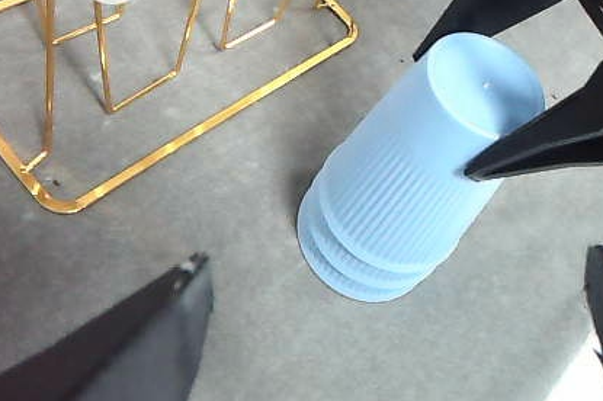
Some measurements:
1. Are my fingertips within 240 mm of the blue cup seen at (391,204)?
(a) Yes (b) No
a
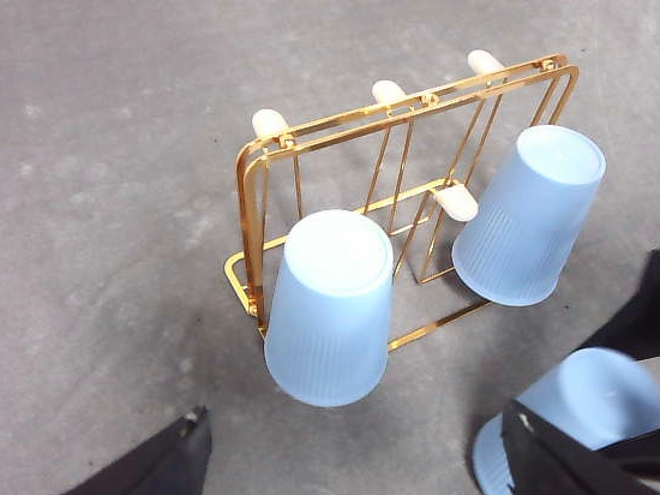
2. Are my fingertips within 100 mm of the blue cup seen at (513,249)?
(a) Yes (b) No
b
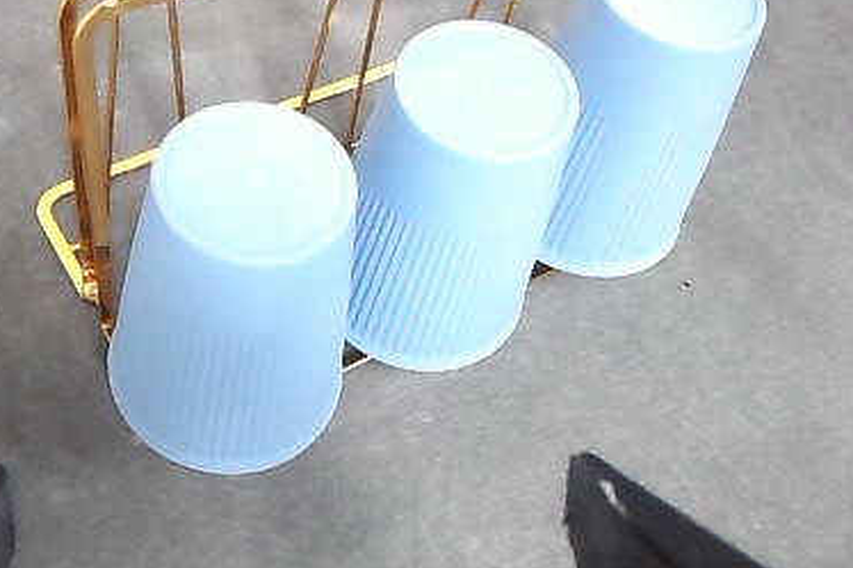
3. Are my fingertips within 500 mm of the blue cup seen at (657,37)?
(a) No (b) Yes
b
